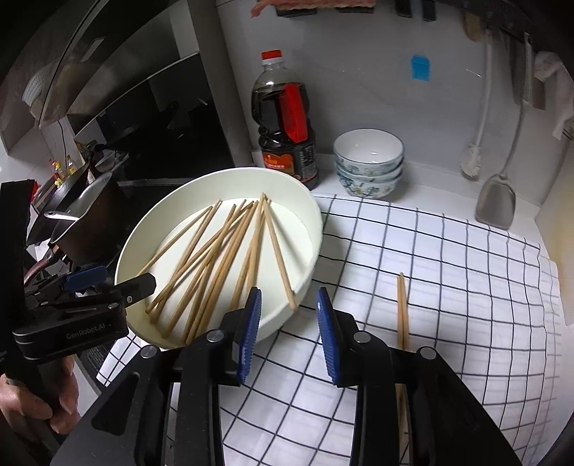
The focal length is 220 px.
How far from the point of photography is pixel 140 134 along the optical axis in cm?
43.5

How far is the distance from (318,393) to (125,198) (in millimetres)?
459

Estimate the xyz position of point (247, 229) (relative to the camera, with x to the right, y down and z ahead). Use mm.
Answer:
(-62, -22, 328)

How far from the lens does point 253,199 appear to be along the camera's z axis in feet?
1.207

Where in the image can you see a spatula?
[497, 201]

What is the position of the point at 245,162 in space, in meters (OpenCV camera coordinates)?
(-0.096, -0.184, 0.468)

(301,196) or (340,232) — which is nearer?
(301,196)

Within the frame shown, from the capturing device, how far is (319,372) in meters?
0.208

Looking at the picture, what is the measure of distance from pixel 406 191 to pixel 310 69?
28.9 centimetres

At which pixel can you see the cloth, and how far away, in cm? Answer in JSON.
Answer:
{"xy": [466, 287], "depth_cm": 23.2}

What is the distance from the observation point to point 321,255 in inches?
12.14

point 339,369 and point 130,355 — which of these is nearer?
point 339,369

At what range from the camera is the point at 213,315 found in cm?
24.5

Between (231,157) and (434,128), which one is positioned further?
(231,157)

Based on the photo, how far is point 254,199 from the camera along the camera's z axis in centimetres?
36.7

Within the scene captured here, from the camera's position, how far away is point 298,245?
0.969 feet

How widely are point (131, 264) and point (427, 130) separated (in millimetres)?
546

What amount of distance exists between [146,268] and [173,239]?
2.66 inches

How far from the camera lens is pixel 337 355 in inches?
2.85

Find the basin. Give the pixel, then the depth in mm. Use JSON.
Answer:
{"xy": [316, 215], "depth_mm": 249}
